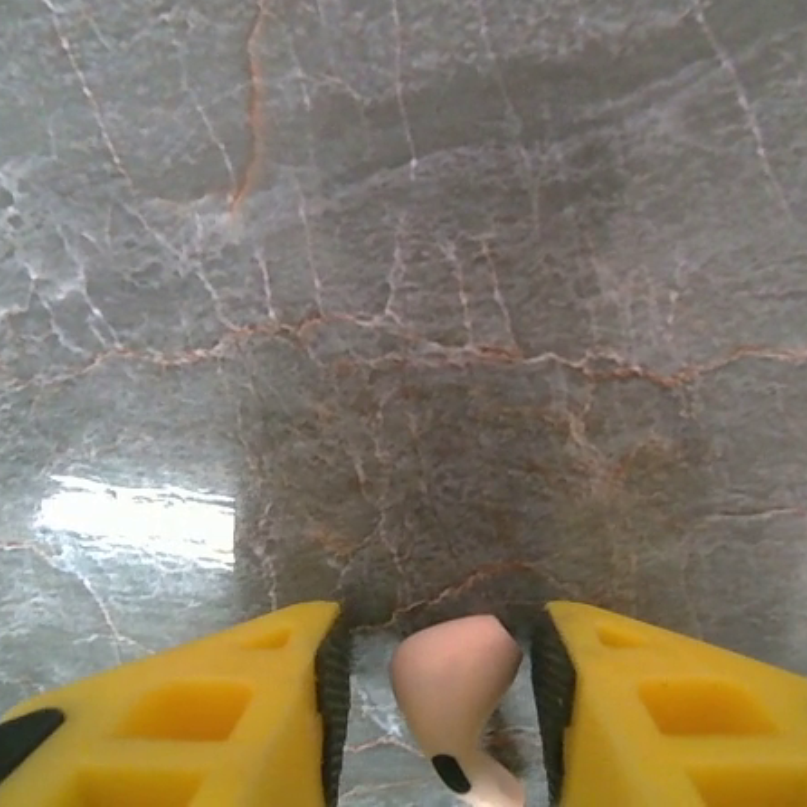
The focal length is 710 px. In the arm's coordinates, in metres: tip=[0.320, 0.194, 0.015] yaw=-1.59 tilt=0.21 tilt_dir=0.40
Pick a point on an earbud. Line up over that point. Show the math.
Earbud: at (451, 672)
Going straight down, the gripper lands at: (446, 632)
Error right in the image ≈ 0.001 m
Error up in the image ≈ 0.000 m
Image right, in the arm's axes = (cos(yaw), sin(yaw)) = (cos(-1.59), sin(-1.59)) = (-0.019, -1.000)
Image up, in the arm's axes = (-sin(yaw), cos(yaw)) = (1.000, -0.019)
Move = error right × image right + error up × image up = 0.001 × (-0.019, -1.000) + 0.000 × (1.000, -0.019) = (0.000, -0.001) m
Goal = tip + move = (0.320, 0.194) + (0.000, -0.001) = (0.320, 0.193) m
Length of the move = √(0.000² + (-0.001)²) = 0.001 m
Lined up before moving (within 0.02 m)? 0.001 < 0.02, so yes
